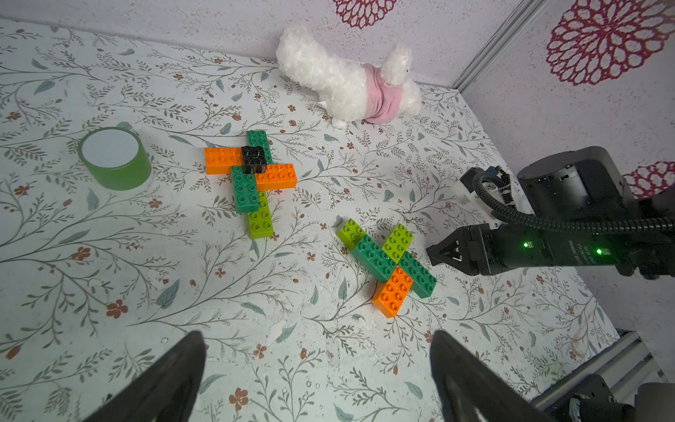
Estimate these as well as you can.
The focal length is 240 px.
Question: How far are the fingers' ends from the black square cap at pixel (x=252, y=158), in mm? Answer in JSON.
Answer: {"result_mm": 284}

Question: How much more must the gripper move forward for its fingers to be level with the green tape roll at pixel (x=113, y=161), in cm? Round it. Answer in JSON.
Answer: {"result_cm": 20}

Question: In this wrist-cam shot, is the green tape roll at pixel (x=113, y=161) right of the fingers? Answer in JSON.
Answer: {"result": false}

